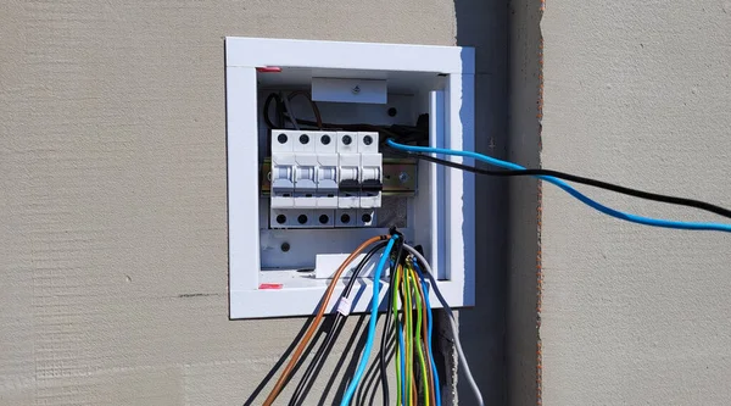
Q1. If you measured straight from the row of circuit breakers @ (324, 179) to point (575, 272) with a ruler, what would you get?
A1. about 21.1 centimeters

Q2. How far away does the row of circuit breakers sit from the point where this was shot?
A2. about 53.1 centimeters

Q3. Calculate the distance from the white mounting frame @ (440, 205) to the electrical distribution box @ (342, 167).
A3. about 8.5 centimeters

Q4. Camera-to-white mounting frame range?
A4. about 53.9 centimeters

